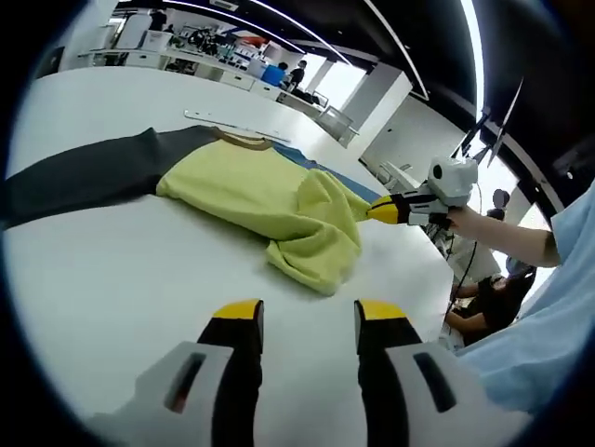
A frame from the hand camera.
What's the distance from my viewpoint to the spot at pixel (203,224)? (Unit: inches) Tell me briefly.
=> Somewhere near 6.7 inches.
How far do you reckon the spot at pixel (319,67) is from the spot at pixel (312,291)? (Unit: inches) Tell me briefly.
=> Close to 276.2 inches.
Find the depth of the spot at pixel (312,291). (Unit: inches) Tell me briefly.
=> That's 7.3 inches.
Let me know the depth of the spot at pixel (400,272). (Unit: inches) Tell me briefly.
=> Somewhere near 12.4 inches.
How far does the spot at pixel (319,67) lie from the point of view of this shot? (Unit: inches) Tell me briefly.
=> Estimated at 199.2 inches.
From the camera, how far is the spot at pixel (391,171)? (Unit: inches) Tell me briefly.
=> About 83.1 inches.
